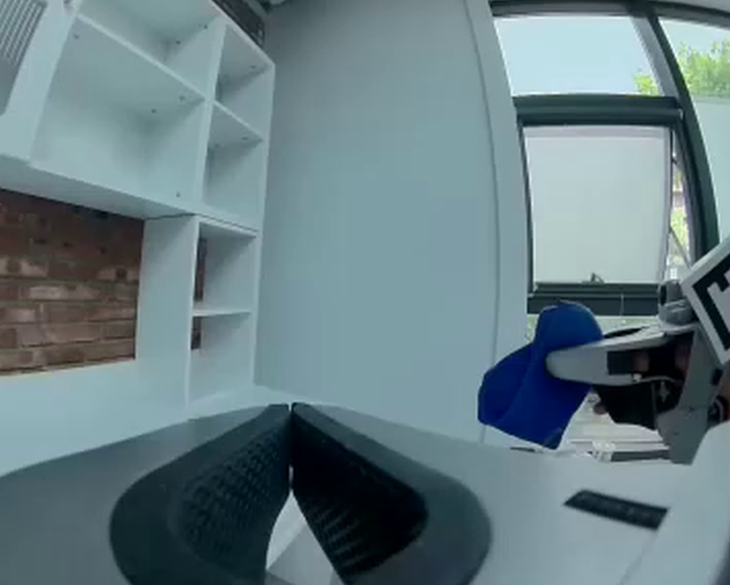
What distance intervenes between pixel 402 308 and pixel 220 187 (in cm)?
79.4

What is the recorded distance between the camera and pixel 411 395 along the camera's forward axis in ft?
3.795

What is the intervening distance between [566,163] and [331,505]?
5.409 feet

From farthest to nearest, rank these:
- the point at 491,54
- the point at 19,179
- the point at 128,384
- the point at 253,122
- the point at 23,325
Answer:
the point at 491,54 → the point at 253,122 → the point at 128,384 → the point at 23,325 → the point at 19,179

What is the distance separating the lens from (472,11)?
1.056 metres

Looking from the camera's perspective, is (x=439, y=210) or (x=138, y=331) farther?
(x=439, y=210)

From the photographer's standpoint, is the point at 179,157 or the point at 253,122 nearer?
the point at 179,157

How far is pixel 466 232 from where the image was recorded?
109.9 cm

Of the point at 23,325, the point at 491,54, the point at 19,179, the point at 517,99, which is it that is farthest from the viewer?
the point at 517,99

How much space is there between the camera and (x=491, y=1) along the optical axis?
4.147ft

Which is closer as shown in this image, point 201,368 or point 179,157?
point 179,157

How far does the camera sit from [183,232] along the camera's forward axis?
27.37 inches

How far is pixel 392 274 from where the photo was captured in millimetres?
1165

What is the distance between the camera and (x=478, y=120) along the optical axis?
1.078m

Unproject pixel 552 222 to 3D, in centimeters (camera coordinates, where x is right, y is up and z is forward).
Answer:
(83.9, 28.3, 131.2)

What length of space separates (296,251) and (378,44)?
101.9 centimetres

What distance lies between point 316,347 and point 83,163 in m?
1.041

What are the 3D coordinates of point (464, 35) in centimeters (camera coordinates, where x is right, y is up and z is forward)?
(48.2, 105.6, 107.4)

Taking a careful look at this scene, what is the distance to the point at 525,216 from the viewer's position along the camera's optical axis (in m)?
1.052

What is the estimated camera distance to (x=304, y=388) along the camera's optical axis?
1.274m

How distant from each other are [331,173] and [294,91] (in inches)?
19.71

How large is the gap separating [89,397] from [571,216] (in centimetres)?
186.5

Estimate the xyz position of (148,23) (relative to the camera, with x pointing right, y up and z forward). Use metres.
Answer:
(-0.635, 0.840, 0.591)
